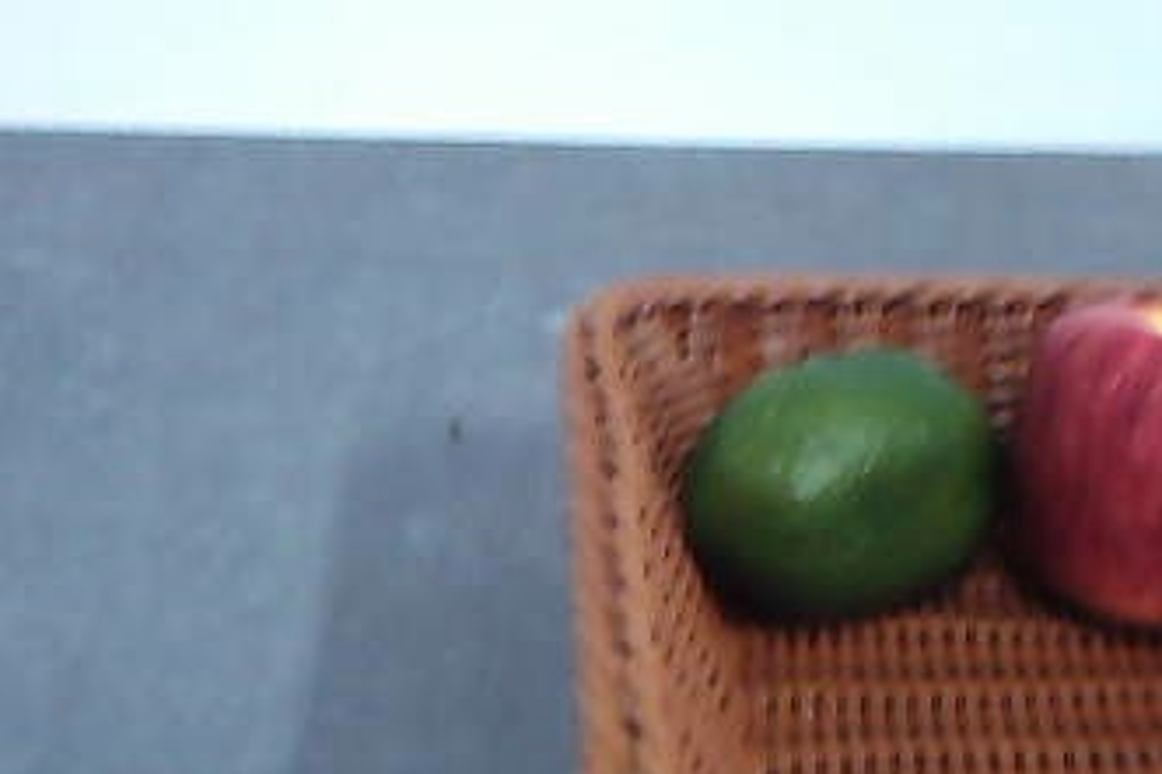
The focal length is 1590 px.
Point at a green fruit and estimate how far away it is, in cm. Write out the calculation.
Position in the image: (845, 478)
Edges: (687, 483), (995, 483)
Span in pixels = 995 - 687 = 308 px
Real span ~ 7.0 cm
Distance = focal length * real span / span in pixels = 1590 * 7.0 / 308 = 36.1 cm
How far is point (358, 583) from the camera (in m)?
0.396
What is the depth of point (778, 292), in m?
0.403
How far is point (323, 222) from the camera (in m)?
0.612
